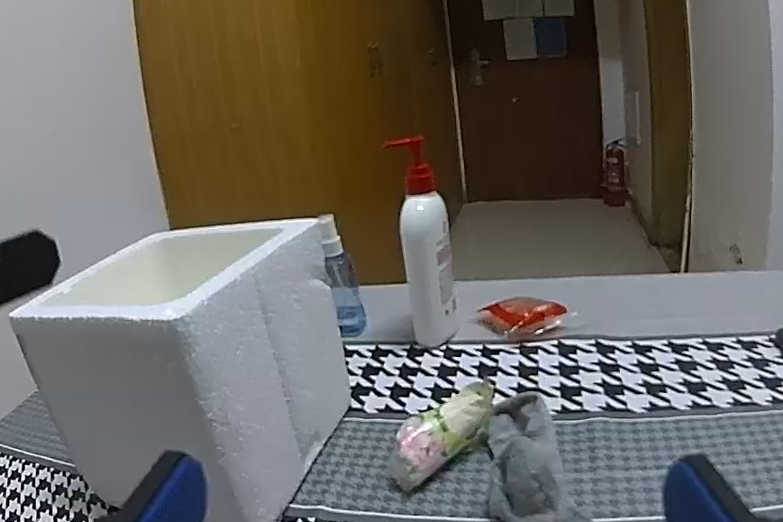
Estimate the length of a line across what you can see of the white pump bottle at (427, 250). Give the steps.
Real span: about 20.1 cm
Edge pixels: (412, 137), (440, 344)
Span in the image = sqrt((440 - 412)^2 + (344 - 137)^2) = 209 px
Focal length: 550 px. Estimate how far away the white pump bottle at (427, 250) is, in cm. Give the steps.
Distance from the camera = focal length * real span / span in the image = 550 * 20.1 / 209 = 52.9 cm
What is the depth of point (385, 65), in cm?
223.7
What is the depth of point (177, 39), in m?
1.479
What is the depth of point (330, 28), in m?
1.654
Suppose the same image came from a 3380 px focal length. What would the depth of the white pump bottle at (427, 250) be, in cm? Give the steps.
Distance from the camera = focal length * real span / span in the image = 3380 * 20.1 / 209 = 325.1 cm
